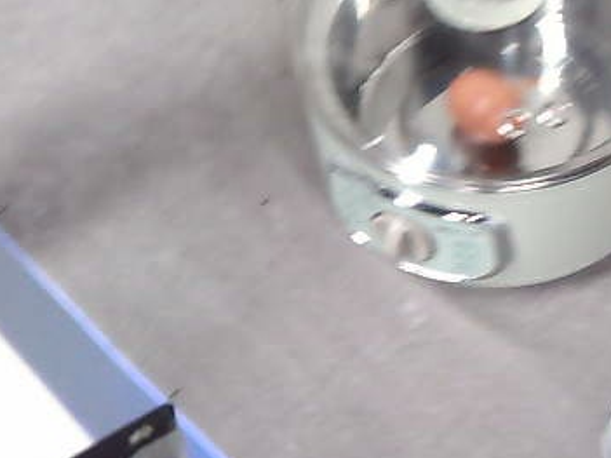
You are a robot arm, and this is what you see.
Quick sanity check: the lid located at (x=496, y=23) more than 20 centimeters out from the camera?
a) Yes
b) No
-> a
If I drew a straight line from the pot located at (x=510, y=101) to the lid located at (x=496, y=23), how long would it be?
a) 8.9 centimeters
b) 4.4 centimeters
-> b
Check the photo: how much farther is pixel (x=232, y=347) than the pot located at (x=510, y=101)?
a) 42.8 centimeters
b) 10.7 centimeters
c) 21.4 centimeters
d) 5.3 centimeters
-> b
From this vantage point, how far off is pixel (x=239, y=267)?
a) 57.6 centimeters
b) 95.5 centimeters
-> a
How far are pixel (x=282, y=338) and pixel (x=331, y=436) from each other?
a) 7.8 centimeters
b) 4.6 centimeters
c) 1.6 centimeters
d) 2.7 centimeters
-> a
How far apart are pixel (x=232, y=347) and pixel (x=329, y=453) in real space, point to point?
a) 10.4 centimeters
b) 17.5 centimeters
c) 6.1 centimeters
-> a
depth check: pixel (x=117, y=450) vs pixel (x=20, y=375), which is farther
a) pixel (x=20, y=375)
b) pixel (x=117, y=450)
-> a
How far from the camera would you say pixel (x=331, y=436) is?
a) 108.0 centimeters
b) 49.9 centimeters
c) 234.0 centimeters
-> b
